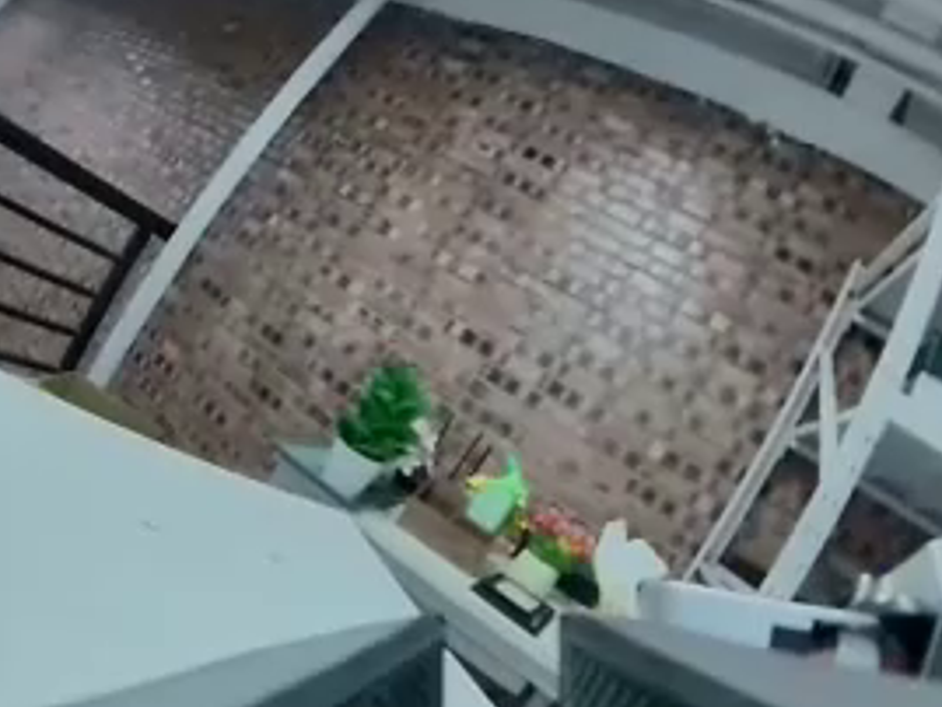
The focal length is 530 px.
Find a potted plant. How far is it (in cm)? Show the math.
Location: (376, 432)
Edges: (337, 488), (419, 375)
Span in the image = √((419 - 337)² + (488 - 375)²) = 140 px
Real span ≈ 27.1 cm
Depth = focal length × real span / span in the image = 530 × 27.1 / 140 = 102.6 cm
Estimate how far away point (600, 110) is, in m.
1.750
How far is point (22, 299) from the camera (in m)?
2.320
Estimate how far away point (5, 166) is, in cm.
274.9
